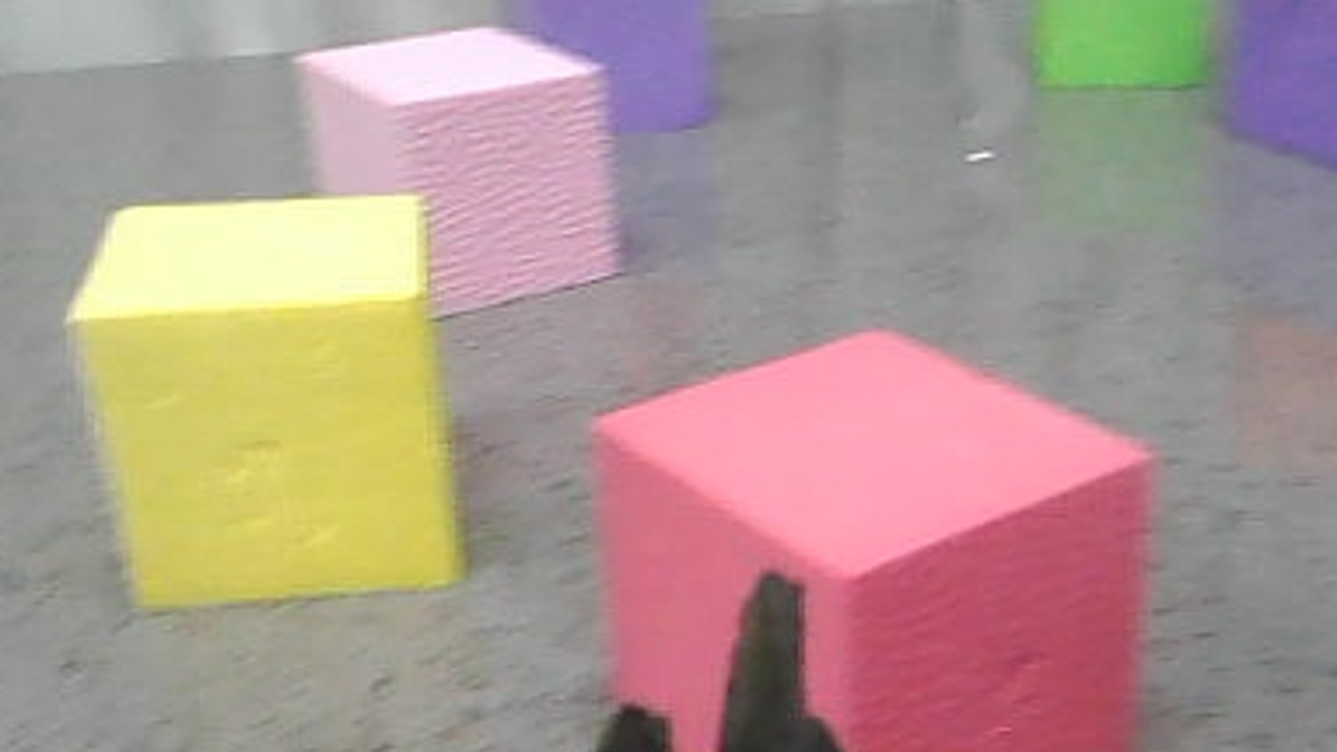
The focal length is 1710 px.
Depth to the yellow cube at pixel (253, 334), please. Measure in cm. It's 30.6 cm away.
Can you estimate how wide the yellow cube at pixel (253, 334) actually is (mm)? It's about 61 mm across.
